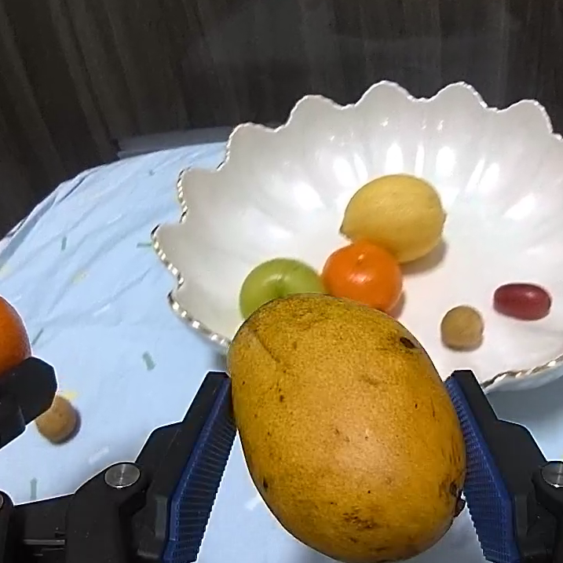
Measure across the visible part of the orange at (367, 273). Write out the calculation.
Physical size ≈ 4.3 cm
Opposite edges: (326, 260), (401, 284)
Size in the image = sqrt((401 - 326)^2 + (284 - 260)^2) = 79 px
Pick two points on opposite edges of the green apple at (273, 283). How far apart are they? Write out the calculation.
Physical size ≈ 4.2 cm
Opposite edges: (239, 295), (314, 270)
Size in the image = sqrt((314 - 239)^2 + (295 - 270)^2) = 79 px
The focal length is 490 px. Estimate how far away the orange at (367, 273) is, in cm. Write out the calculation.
Depth = focal length * physical size / size in the image = 490 * 4.3 / 79 = 26.7 cm
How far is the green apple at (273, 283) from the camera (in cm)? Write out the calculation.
Depth = focal length * physical size / size in the image = 490 * 4.2 / 79 = 26.1 cm
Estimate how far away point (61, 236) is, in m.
0.39
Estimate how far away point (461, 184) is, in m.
0.36
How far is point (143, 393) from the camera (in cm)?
26.3
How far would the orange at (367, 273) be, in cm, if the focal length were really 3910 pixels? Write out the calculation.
Depth = focal length * physical size / size in the image = 3910 * 4.3 / 79 = 212.8 cm
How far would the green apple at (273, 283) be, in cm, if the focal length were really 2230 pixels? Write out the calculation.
Depth = focal length * physical size / size in the image = 2230 * 4.2 / 79 = 118.6 cm
